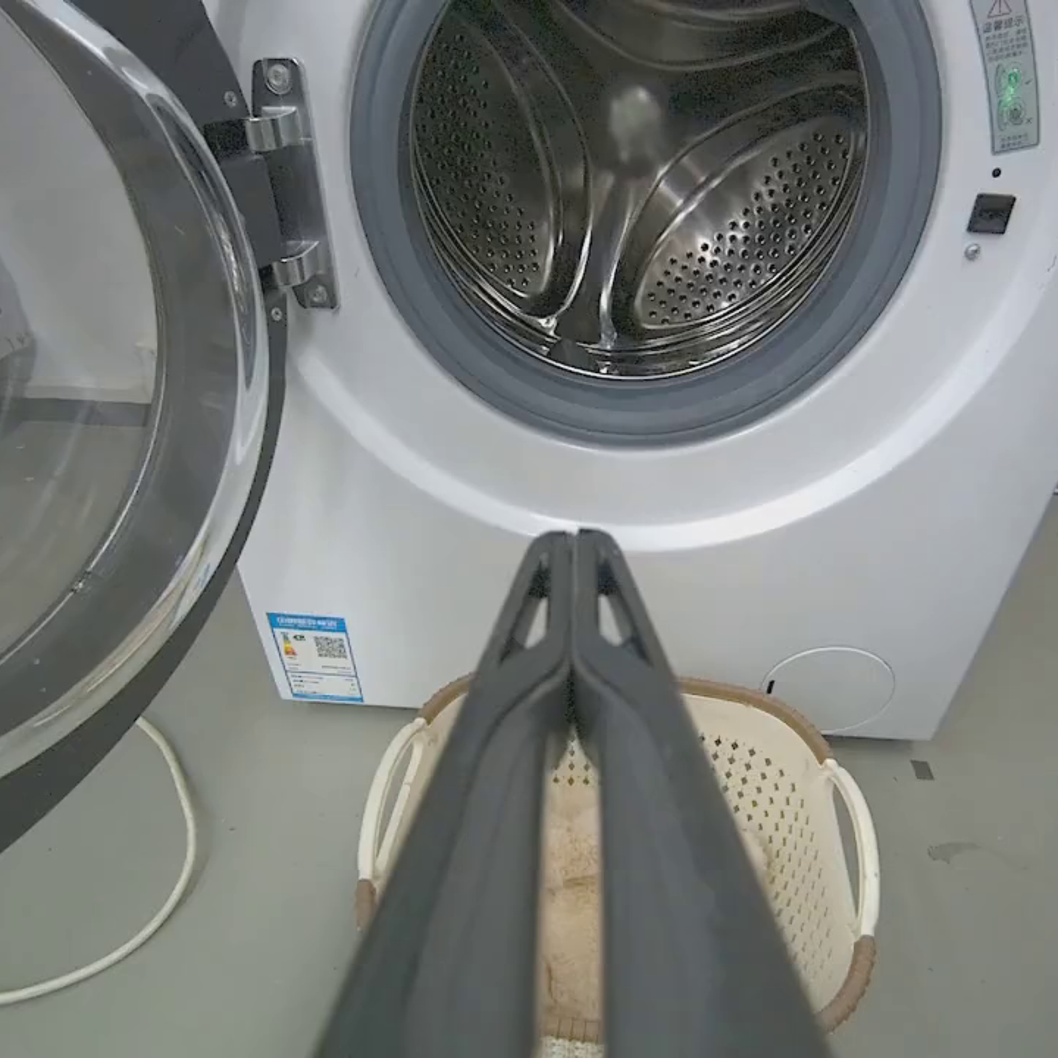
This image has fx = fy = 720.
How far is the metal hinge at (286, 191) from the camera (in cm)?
40.4
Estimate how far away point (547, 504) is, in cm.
54.6
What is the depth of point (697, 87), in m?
0.707
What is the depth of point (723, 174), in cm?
75.3
